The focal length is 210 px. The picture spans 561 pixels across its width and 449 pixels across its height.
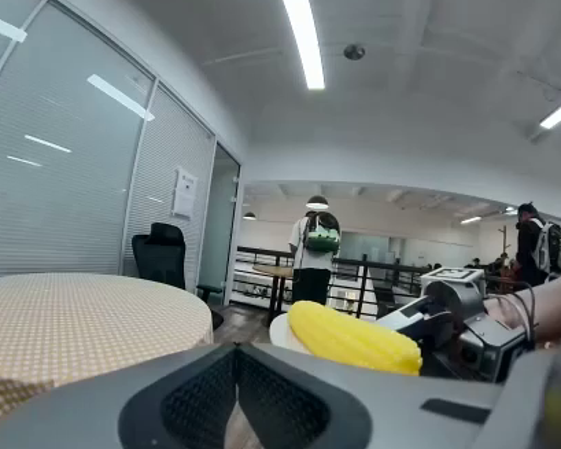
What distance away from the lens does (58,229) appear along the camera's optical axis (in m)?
0.76

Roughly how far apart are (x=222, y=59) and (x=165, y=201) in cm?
174.4

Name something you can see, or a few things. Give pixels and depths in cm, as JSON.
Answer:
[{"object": "corn", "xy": [353, 338], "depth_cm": 17.4}]

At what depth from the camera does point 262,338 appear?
206.1cm

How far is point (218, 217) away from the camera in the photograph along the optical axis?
295.5cm

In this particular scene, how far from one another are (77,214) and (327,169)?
3062mm

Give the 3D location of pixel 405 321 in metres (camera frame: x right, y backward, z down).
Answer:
(0.136, -0.201, 0.098)

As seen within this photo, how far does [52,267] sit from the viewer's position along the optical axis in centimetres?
71.0

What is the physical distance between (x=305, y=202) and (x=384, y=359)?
153.62 inches

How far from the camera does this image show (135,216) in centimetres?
135.3

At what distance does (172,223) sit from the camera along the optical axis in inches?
70.89

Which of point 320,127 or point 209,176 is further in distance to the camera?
point 320,127

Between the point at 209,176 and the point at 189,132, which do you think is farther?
the point at 209,176

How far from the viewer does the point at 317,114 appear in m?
3.24

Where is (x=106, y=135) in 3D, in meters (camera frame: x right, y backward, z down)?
(-1.131, -1.041, -0.650)

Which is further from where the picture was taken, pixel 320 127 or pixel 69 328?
pixel 320 127

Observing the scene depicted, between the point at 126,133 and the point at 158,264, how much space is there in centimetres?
104.1

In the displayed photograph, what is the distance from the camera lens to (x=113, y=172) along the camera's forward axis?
1129 millimetres
